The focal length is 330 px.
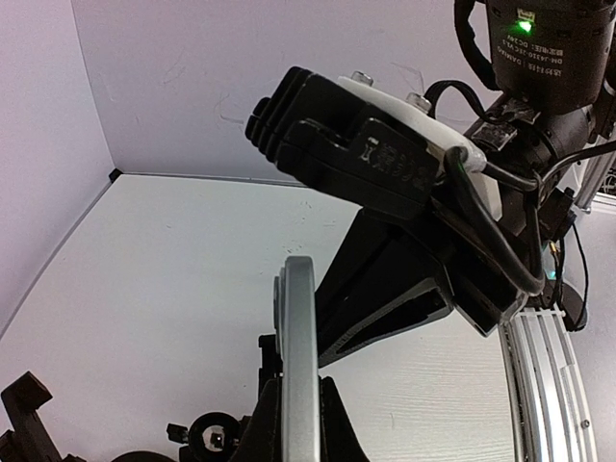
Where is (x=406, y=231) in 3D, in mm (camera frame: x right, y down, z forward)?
(43, 2, 127)

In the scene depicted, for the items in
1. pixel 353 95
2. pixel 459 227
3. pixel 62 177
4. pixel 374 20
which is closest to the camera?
pixel 353 95

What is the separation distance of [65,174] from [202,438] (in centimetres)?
58.9

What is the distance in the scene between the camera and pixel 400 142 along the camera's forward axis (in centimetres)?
7.4

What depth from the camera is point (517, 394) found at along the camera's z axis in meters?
0.298

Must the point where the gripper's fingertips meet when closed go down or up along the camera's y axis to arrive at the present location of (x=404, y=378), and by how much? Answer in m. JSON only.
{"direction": "down", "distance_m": 0.120}

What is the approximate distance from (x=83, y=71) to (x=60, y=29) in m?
0.105

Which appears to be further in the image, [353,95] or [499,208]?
[499,208]

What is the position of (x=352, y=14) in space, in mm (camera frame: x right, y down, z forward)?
(79, -310, 412)

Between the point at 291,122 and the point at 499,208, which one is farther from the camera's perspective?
the point at 499,208

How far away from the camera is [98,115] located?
57.4 centimetres

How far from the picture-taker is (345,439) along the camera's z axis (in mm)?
61

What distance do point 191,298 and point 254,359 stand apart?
124mm

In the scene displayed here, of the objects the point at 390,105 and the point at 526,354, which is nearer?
the point at 390,105

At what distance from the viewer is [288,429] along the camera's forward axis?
60 mm

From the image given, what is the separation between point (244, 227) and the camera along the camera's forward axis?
513 millimetres

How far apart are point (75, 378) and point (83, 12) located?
604mm

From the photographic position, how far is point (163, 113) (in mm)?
561

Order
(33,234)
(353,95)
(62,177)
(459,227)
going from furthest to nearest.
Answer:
(62,177) > (33,234) > (459,227) > (353,95)

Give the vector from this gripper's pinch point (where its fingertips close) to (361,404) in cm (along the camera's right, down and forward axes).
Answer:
(6.7, 13.9, 21.8)

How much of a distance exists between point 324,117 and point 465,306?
116 mm

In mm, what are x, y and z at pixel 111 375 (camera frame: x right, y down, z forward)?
(-227, 182, 324)

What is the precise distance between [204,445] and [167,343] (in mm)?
273

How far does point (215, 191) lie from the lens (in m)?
0.585

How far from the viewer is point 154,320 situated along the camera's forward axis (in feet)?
1.269

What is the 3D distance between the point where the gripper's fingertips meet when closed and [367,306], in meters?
0.051

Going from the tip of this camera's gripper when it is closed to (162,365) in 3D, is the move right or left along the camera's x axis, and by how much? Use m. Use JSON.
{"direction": "left", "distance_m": 0.162}
